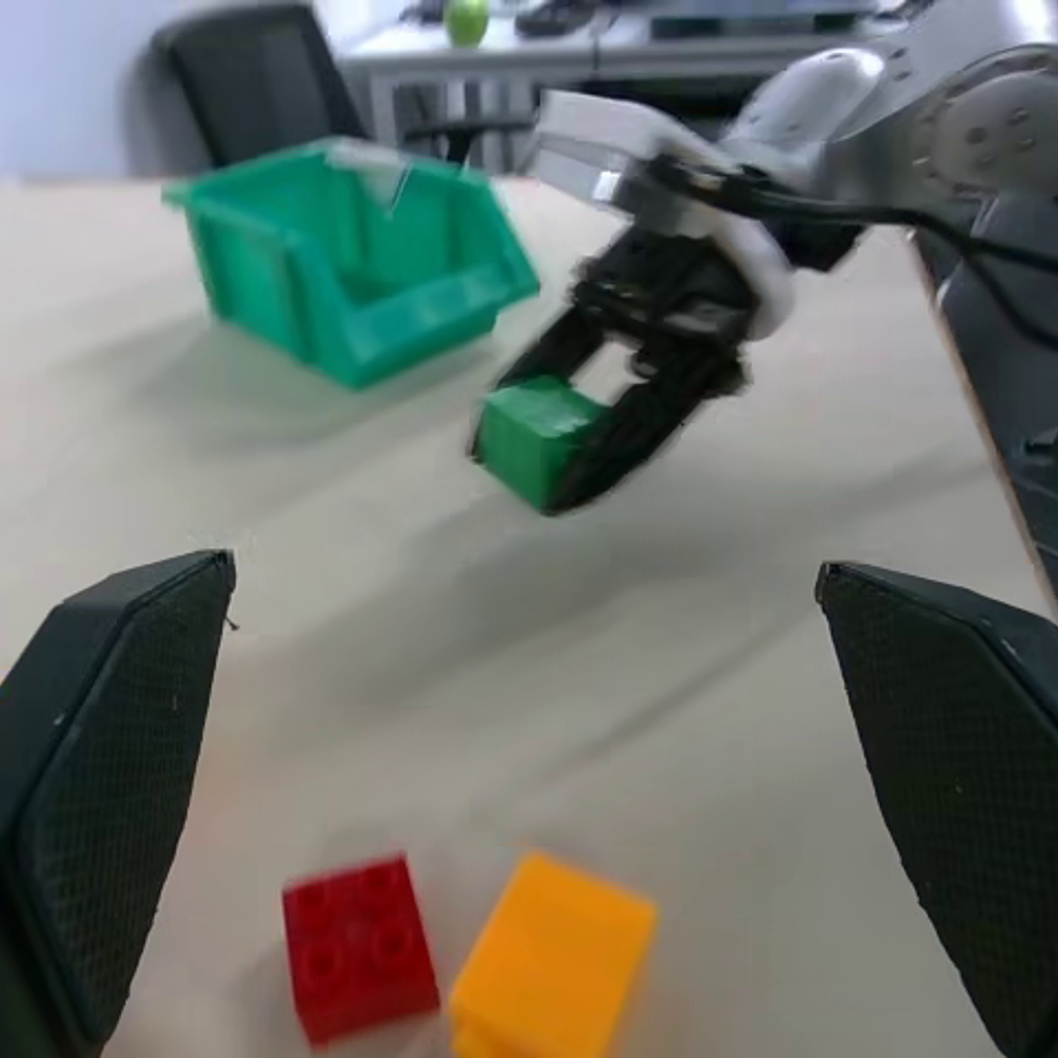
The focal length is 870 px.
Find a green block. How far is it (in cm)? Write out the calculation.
Position in the image: (541, 437)
Edges: (500, 480), (561, 382)
Size in the image = √((561 − 500)² + (480 − 382)²) = 115 px
True size ≈ 4.3 cm
Distance from the camera = focal length × true size ÷ size in the image = 870 × 4.3 ÷ 115 = 32.5 cm
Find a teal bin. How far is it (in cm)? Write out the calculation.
Position in the image: (349, 252)
Edges: (212, 310), (495, 192)
Size in the image = √((495 − 212)² + (310 − 192)²) = 307 px
True size ≈ 18.4 cm
Distance from the camera = focal length × true size ÷ size in the image = 870 × 18.4 ÷ 307 = 52.1 cm
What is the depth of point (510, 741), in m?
0.25
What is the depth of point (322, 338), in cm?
44.4
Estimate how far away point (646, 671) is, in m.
0.27
